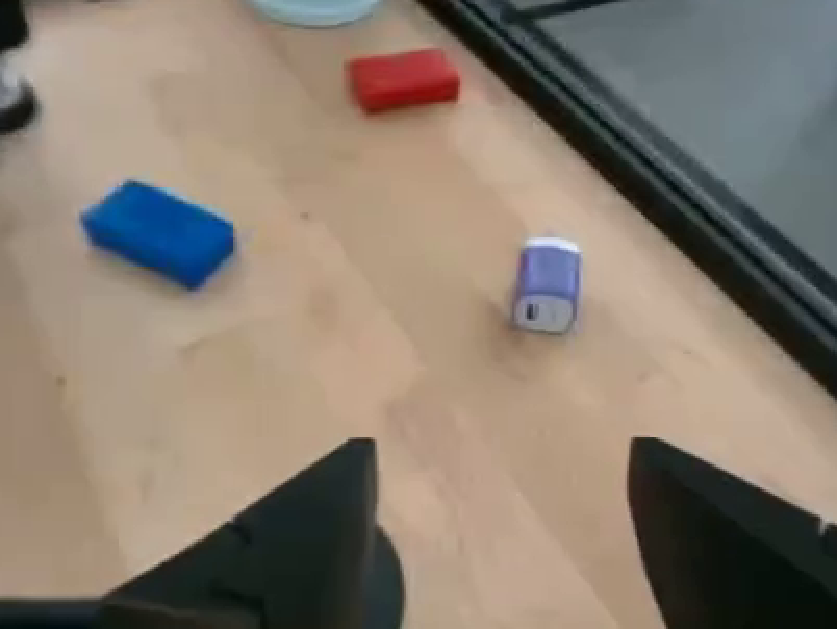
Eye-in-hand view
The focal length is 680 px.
The purple-and-white plug — how long is it?
=> It comes to about 4.3 centimeters.
Give me the width of the purple-and-white plug, please.
=> Around 2.8 centimeters, I'd say.
